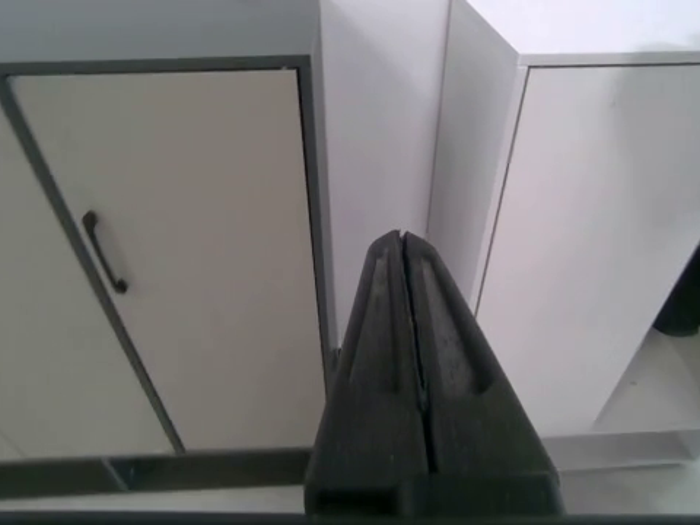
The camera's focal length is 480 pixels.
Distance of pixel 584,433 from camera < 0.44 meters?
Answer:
No.
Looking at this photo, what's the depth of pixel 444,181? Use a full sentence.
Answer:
The depth of pixel 444,181 is 0.76 meters.
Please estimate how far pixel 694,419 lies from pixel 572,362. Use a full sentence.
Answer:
Pixel 572,362 lies at a distance from pixel 694,419 of about 0.35 meters.
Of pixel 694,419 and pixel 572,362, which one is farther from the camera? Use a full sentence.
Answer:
Of pixel 572,362 and pixel 694,419, the one sitting further away is pixel 694,419.
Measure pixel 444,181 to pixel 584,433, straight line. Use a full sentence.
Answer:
Going straight from pixel 444,181 to pixel 584,433 covers 0.53 meters.
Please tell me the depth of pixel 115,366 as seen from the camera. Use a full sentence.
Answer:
In camera coordinates, pixel 115,366 has a depth of 0.68 meters.
